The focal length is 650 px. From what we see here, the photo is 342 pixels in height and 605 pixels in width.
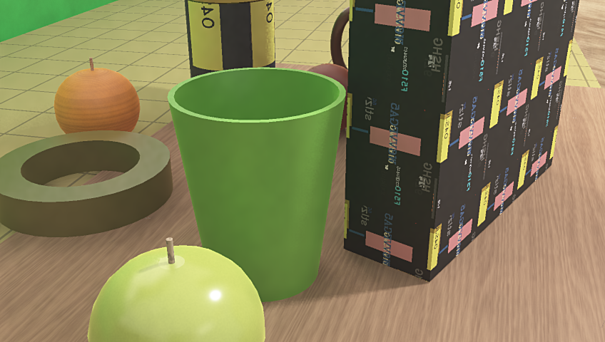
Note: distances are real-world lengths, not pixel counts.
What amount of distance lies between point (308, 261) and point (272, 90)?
0.312 ft

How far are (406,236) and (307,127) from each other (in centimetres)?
9.5

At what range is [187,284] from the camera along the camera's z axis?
23.8cm

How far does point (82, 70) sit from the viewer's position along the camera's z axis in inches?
19.98

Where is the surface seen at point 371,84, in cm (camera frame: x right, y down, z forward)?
(3.4, -4.3, 32.5)

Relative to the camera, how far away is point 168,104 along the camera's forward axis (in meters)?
0.616

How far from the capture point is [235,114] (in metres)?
0.356

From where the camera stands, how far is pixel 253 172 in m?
0.289

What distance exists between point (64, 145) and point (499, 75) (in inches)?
11.75

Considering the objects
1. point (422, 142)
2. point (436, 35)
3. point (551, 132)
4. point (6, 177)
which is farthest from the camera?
point (551, 132)

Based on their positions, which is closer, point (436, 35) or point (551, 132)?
point (436, 35)

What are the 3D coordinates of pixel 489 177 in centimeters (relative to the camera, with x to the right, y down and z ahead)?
(10.8, 0.4, 37.7)

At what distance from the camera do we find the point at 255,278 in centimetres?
32.2

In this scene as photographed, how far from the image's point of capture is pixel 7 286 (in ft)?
1.131

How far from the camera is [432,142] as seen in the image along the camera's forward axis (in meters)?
0.314

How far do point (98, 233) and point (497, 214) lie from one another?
0.810 feet

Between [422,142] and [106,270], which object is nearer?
[422,142]

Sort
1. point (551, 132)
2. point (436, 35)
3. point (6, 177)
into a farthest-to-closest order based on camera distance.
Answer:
point (551, 132)
point (6, 177)
point (436, 35)

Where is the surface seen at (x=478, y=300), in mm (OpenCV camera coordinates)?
(90, 66, 331)

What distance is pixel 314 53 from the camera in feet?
2.571

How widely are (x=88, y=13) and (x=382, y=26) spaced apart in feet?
2.688

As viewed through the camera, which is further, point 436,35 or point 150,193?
point 150,193

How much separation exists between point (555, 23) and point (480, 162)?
4.43 inches
